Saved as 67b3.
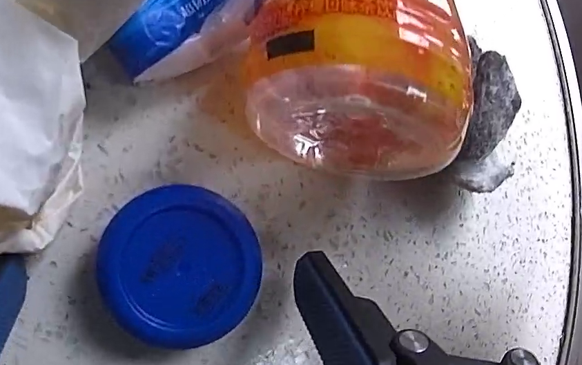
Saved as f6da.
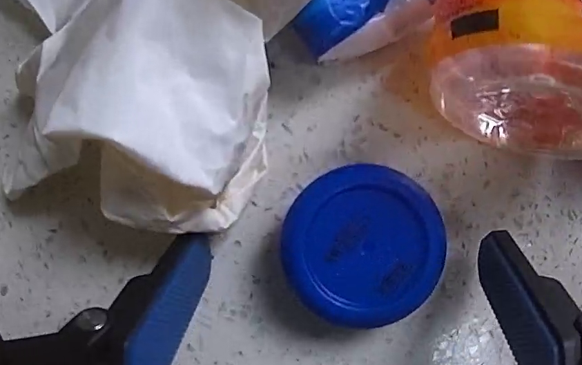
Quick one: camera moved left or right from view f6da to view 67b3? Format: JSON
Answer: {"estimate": "right"}
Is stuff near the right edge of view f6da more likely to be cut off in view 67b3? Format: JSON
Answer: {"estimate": "no"}
